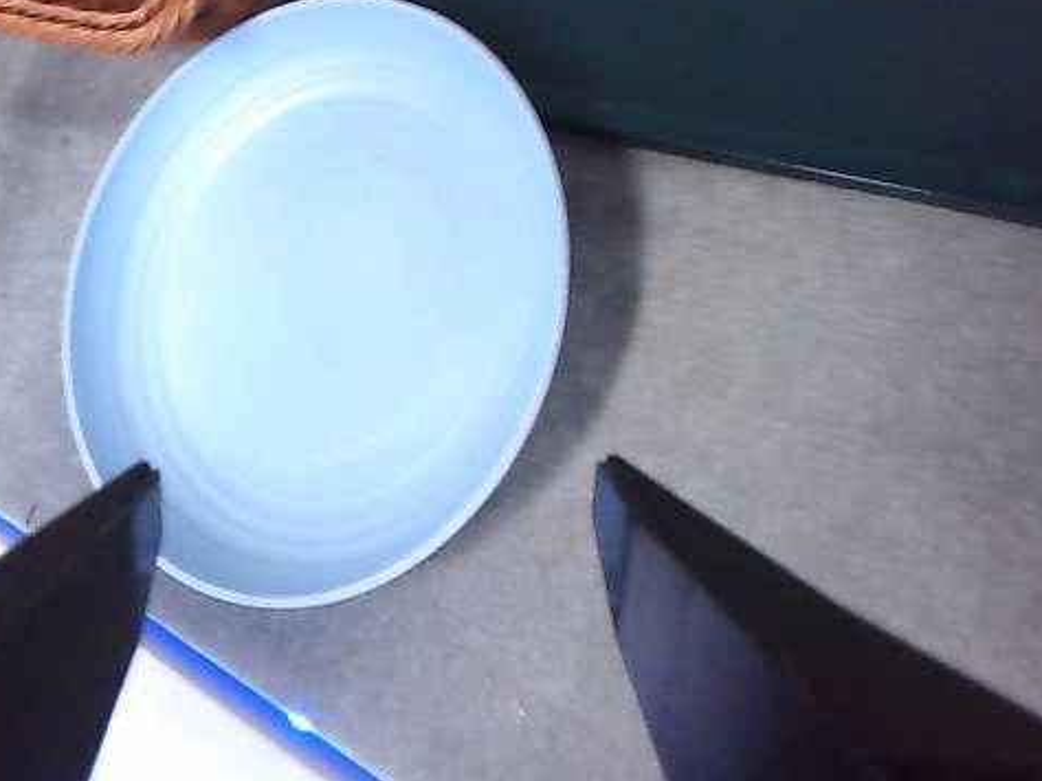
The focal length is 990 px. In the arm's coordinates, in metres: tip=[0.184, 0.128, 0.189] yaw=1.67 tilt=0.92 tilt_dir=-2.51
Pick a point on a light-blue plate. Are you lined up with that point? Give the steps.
Light-blue plate: pixel (317, 298)
Spot straight below the gripper: (735, 578)
Offset right in the picture ≈ -0.128 m
Offset up in the picture ≈ 0.095 m
Picture right, in the arm's axes = (cos(yaw), sin(yaw)) = (cos(1.67), sin(1.67)) = (-0.099, 0.995)
Picture up, in the arm's axes = (-sin(yaw), cos(yaw)) = (-0.995, -0.099)
Move = offset right × picture right + offset up × picture up = -0.128 × (-0.099, 0.995) + 0.095 × (-0.995, -0.099) = (-0.082, -0.137) m
Goal = tip + move = (0.184, 0.128) + (-0.082, -0.137) = (0.102, -0.009) m
Length of the move = √((-0.082)² + (-0.137)²) = 0.160 m
Lined up (within 0.02 m)? 0.160 ≥ 0.02, so no
